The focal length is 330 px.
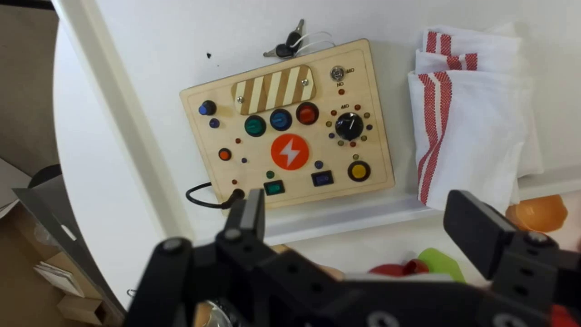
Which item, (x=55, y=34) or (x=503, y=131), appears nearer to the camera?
(x=503, y=131)

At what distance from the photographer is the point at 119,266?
19.69 inches

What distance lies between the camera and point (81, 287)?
0.731 metres

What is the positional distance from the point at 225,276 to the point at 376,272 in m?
0.326

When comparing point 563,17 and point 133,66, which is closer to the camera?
point 563,17

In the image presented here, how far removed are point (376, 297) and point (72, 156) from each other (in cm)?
48.1

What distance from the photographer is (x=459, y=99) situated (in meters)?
0.285

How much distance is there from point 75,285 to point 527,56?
0.885 m

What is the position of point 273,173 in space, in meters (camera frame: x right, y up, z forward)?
(-0.018, -0.011, 0.355)

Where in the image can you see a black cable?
[209, 205]

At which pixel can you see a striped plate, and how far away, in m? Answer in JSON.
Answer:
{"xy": [274, 89], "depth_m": 0.320}

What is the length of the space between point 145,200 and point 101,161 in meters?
0.092

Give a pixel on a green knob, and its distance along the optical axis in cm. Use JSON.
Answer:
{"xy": [255, 126], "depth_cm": 33.4}

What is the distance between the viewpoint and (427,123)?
312 mm

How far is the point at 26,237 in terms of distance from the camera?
782 millimetres

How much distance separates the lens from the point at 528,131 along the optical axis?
26.4cm

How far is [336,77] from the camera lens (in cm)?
30.9

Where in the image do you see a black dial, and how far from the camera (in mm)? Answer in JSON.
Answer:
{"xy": [349, 126], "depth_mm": 313}

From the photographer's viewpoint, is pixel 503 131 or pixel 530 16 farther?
pixel 530 16

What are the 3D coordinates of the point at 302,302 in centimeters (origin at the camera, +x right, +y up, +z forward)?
(0.3, -3.4, 8.1)

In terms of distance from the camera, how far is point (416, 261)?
374mm

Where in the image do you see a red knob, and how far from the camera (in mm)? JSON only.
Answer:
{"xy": [307, 113], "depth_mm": 320}

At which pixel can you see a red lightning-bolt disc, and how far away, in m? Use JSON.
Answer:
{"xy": [289, 152], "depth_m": 0.344}
